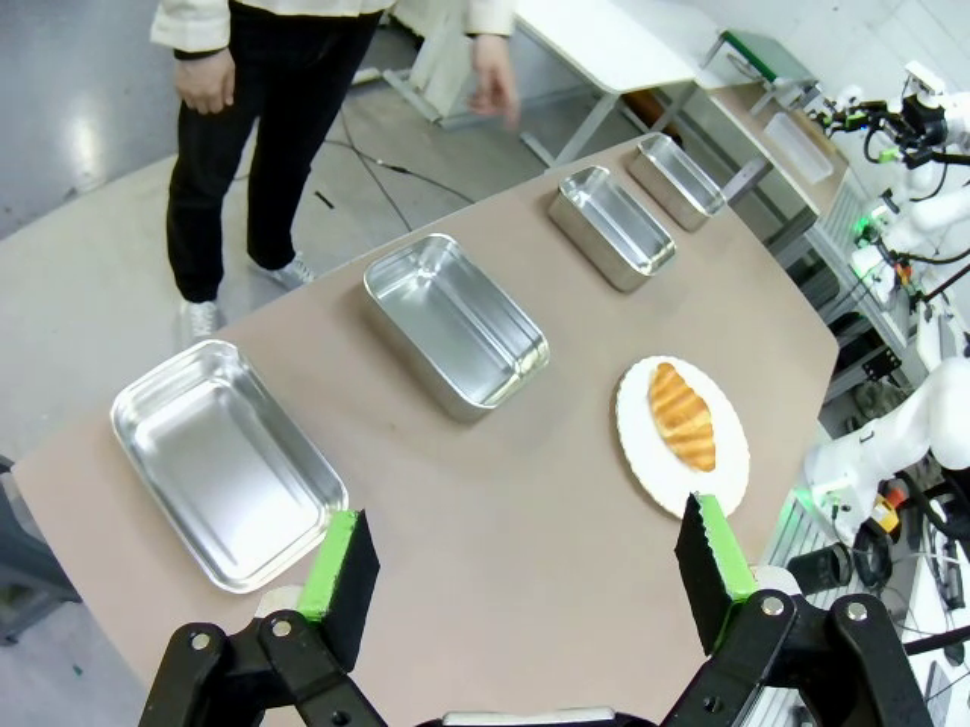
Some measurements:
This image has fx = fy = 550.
The actual distance between the round white plate seen at (631, 439) and the bread seen at (681, 415) is close to 3.0 inches.
The span of the bread along its longest direction is 5.8 inches.
The range from the camera to the round white plate is 24.7 inches.
